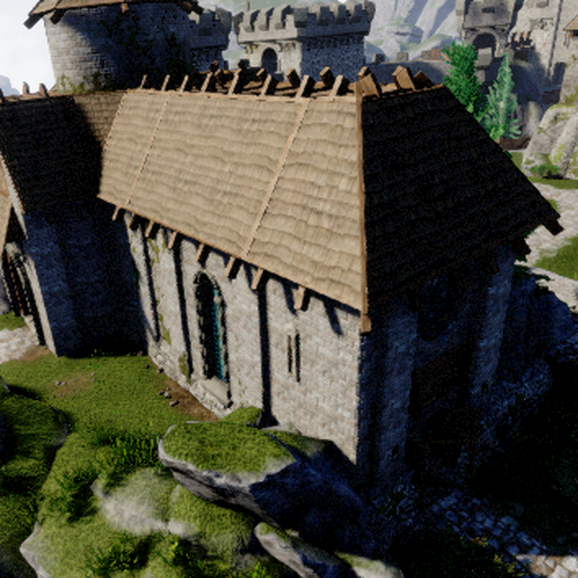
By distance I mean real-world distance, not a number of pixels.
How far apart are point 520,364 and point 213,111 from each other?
1164 cm

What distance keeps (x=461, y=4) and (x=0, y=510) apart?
71176 mm

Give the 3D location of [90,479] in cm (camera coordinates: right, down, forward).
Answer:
(-505, 479, 1261)

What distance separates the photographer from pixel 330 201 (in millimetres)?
10767

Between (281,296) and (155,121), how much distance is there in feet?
25.3

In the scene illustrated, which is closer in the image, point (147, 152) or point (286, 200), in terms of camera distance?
point (286, 200)

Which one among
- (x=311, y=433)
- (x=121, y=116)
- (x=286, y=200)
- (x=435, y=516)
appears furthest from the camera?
(x=121, y=116)

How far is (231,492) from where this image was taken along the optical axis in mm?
10199

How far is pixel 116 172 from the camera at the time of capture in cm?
1690

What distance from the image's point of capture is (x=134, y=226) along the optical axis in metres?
15.8

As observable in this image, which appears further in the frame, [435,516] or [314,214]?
[435,516]

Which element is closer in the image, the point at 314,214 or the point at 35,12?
the point at 314,214

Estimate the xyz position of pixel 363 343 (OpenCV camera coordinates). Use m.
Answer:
(1.41, 1.10, 10.88)

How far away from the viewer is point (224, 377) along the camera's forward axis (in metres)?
16.4

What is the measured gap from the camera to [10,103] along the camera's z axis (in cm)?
1654

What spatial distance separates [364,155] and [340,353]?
13.4 ft

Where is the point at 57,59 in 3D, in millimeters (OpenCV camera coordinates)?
(-8610, -8516, 18280)

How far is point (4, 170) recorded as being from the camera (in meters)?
16.3

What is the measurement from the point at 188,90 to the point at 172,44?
14.2 ft

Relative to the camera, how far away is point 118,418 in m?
15.8

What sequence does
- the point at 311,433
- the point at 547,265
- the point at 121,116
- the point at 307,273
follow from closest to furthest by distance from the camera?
the point at 307,273 → the point at 311,433 → the point at 121,116 → the point at 547,265

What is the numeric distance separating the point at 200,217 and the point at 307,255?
390 cm

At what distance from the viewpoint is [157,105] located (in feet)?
52.9
